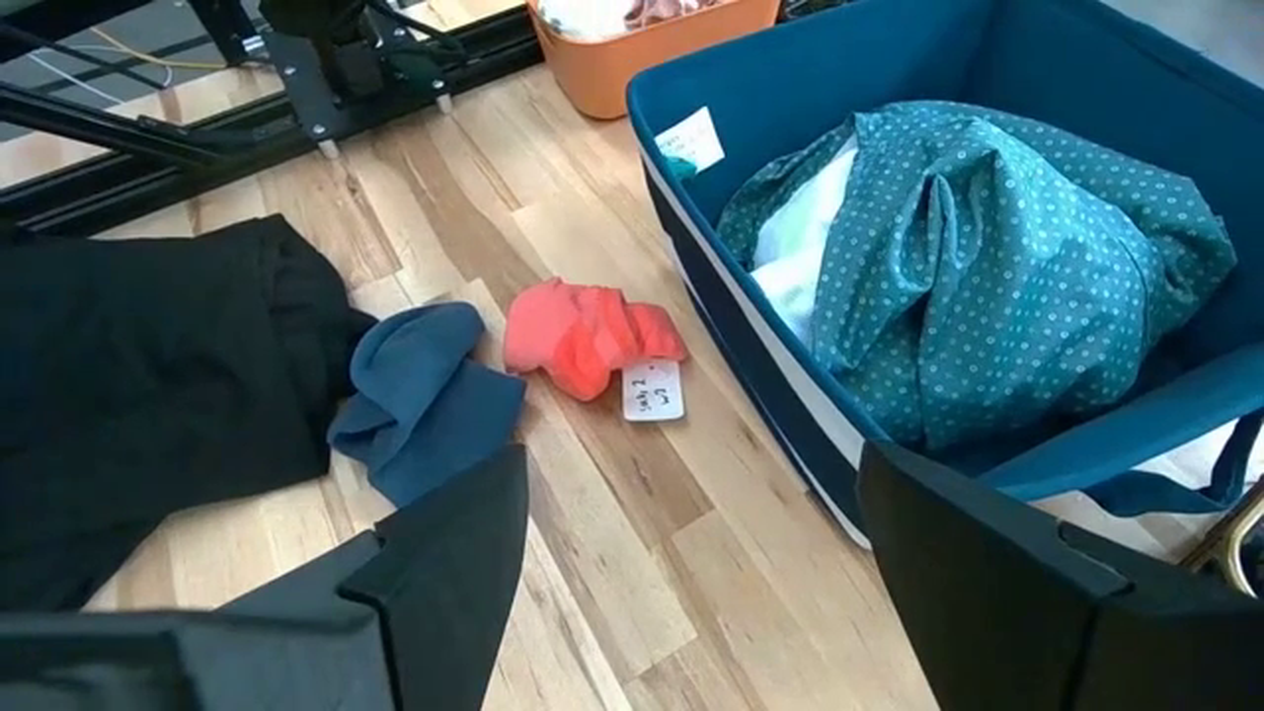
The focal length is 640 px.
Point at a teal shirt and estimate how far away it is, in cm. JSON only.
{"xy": [988, 259], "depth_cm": 29.3}
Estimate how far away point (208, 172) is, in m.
0.535
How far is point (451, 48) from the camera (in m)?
0.602
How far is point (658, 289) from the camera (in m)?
0.443
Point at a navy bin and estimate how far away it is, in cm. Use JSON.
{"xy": [790, 376], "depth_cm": 27.1}
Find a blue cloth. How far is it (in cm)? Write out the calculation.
Location: (425, 397)
Edges: (335, 451), (477, 362)
Span in pixels = √((477 - 335)² + (451 - 362)²) = 168 px
Actual span ≈ 9.5 cm
Depth = focal length × actual span / span in pixels = 640 × 9.5 / 168 = 36.2 cm
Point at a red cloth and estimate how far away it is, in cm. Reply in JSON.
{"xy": [583, 336], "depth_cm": 37.1}
